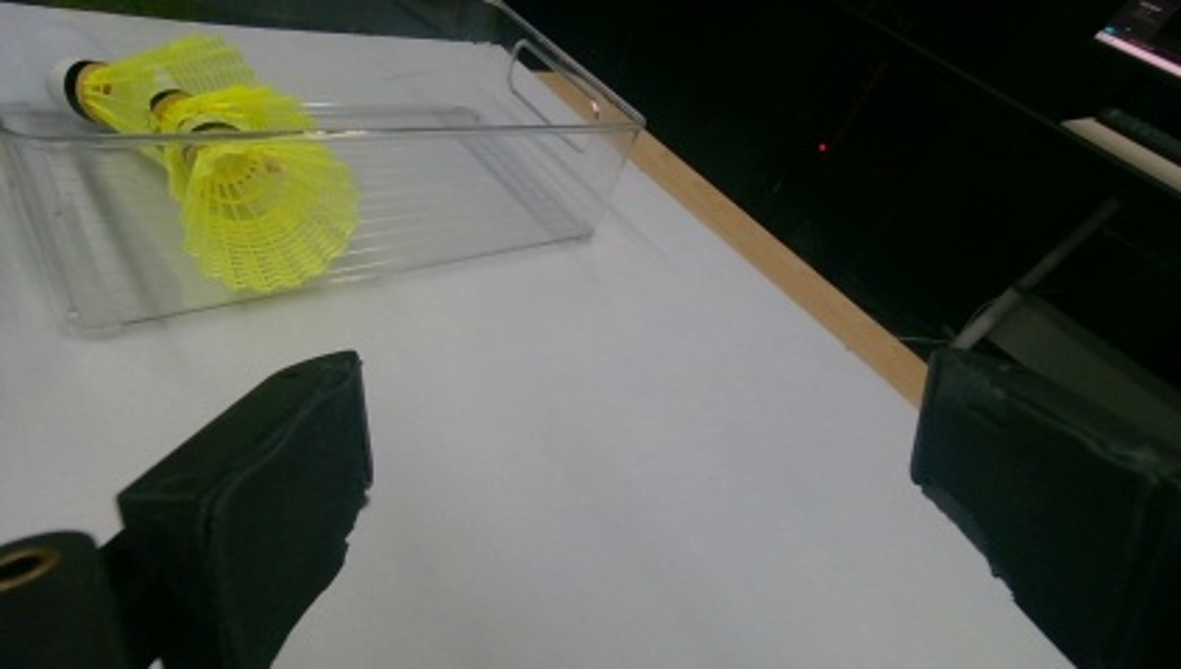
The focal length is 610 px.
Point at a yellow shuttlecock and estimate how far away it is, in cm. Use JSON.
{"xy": [263, 190], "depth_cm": 21.6}
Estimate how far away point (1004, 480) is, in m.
0.075
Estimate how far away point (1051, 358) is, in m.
1.352
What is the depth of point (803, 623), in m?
0.229
